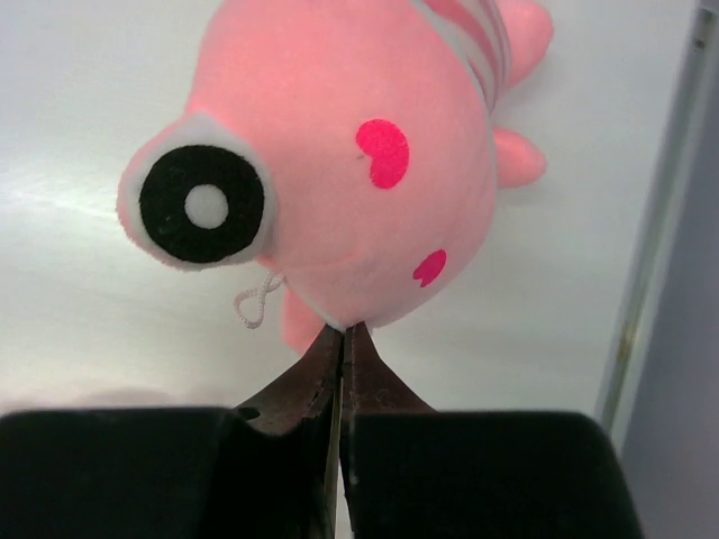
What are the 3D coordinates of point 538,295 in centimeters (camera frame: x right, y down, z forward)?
(10.0, 1.3, 25.0)

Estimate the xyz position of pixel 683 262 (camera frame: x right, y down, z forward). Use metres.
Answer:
(0.191, -0.006, 0.261)

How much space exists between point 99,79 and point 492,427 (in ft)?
0.867

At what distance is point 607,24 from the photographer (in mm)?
249

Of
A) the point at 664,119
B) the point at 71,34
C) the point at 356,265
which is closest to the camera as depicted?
the point at 356,265

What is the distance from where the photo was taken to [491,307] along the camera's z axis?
24.8 centimetres

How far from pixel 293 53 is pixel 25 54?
20.2 cm

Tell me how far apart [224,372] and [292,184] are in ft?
0.521

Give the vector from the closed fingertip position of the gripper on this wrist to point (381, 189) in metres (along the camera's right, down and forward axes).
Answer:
(0.010, -0.040, -0.038)

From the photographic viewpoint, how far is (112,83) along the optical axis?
0.226 metres

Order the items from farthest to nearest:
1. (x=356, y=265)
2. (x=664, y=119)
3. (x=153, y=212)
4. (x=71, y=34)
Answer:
(x=664, y=119) → (x=71, y=34) → (x=356, y=265) → (x=153, y=212)

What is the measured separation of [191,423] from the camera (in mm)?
34

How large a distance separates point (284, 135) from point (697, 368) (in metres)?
0.266

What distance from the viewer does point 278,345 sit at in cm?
23.7

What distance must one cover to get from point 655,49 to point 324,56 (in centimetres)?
24.4

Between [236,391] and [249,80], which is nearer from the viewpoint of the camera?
[249,80]

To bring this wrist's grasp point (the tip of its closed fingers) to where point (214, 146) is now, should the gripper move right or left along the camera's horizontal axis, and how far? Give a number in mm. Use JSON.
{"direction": "left", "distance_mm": 27}

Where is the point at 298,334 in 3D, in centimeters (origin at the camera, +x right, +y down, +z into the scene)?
(-2.1, 2.0, 14.8)

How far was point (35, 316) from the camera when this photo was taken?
8.87 inches

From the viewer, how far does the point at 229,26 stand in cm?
10.6

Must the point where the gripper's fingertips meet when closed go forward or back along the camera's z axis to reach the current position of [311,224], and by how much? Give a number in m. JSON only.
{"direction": "back", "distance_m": 0.037}

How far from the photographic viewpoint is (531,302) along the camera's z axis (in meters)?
0.250

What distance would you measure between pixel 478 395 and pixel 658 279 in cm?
13.1

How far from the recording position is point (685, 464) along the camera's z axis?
0.242 m

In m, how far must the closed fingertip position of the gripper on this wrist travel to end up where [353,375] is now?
0.055

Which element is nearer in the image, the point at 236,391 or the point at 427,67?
the point at 427,67
